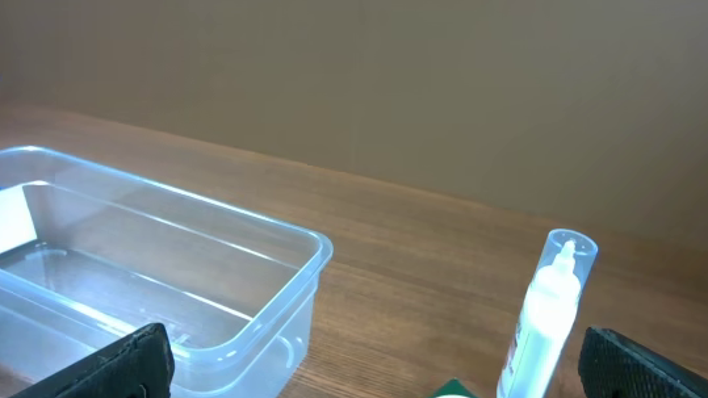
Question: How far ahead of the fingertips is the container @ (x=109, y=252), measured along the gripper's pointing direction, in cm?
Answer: 26.4

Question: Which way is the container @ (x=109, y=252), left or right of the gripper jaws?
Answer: left

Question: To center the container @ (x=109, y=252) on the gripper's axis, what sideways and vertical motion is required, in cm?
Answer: left: 26.3 and down: 14.8

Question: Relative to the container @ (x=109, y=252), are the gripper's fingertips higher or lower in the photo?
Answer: lower

